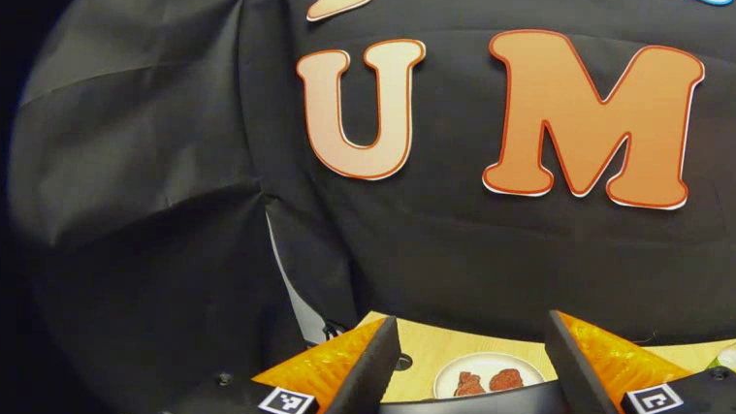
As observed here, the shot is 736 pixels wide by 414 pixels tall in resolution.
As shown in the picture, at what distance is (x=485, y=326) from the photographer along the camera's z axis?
629 millimetres

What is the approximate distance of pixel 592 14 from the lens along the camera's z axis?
0.962 feet

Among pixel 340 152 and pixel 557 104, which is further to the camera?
pixel 340 152

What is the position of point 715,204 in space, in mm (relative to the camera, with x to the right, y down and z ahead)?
(569, 6, 270)

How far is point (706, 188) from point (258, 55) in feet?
3.443

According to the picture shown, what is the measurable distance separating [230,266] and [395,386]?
54.0 centimetres

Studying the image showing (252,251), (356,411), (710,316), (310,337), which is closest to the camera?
(356,411)

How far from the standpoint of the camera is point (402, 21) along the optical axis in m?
0.472

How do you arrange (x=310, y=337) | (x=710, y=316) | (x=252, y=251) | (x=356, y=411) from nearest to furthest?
(x=356, y=411) < (x=710, y=316) < (x=252, y=251) < (x=310, y=337)

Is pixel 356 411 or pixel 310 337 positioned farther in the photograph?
pixel 310 337

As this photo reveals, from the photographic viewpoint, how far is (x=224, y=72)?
705mm

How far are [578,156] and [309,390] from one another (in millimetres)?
487

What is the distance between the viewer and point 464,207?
54.2cm

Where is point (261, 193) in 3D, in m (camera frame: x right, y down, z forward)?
(-0.314, -0.039, 0.865)

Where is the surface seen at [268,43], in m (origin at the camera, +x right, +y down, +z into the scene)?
(-0.300, -0.464, 0.684)

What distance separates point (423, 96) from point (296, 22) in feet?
1.364

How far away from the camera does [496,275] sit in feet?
1.836

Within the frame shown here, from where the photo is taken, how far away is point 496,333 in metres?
0.621

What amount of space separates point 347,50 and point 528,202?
1.590 ft

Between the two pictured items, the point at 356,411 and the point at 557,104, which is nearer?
the point at 356,411

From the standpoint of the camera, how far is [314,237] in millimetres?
890

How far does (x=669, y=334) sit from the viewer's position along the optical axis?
37.7 cm

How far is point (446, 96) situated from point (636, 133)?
1.066 feet
